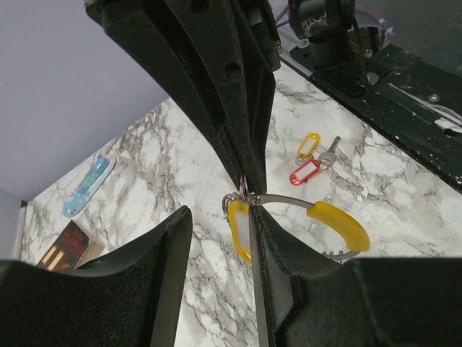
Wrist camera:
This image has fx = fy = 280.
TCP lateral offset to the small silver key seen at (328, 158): 14 cm to the right
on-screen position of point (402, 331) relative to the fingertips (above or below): below
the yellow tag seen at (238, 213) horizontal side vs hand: right
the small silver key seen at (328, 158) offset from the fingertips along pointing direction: 20 cm
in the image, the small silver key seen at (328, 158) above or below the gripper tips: above
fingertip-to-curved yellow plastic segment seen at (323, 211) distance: 7 cm
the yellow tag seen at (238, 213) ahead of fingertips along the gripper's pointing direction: 1 cm
